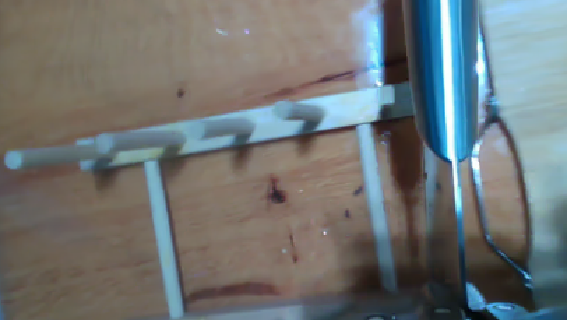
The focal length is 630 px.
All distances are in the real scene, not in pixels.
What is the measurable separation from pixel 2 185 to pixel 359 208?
23.2 cm

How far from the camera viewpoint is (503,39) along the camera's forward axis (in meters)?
0.343

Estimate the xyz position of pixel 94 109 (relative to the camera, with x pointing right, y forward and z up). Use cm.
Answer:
(-11.9, 41.3, 3.2)

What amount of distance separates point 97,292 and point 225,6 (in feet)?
0.656

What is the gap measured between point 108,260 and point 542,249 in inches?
10.53

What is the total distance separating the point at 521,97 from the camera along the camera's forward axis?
1.125 feet

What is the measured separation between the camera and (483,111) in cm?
36.4

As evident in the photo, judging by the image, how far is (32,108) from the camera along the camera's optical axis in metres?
0.421

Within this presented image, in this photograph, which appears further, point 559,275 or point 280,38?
point 280,38

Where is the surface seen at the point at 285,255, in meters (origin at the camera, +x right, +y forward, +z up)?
(0.001, 0.393, -0.059)

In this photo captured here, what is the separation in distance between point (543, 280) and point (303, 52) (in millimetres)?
193

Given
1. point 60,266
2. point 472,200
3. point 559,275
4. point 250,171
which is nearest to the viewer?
point 559,275

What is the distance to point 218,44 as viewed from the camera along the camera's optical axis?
0.393 meters

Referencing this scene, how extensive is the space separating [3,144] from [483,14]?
311mm

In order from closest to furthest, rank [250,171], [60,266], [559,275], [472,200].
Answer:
[559,275]
[472,200]
[250,171]
[60,266]

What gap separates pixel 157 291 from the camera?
16.22 inches

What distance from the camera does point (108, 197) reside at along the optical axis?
415 mm

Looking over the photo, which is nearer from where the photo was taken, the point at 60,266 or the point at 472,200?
the point at 472,200

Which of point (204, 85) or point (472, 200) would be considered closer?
point (472, 200)

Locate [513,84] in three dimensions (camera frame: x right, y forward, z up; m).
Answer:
(0.128, 0.343, 0.042)

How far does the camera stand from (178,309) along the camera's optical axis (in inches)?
15.96

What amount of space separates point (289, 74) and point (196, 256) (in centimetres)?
12.8

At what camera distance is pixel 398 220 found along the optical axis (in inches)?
14.87
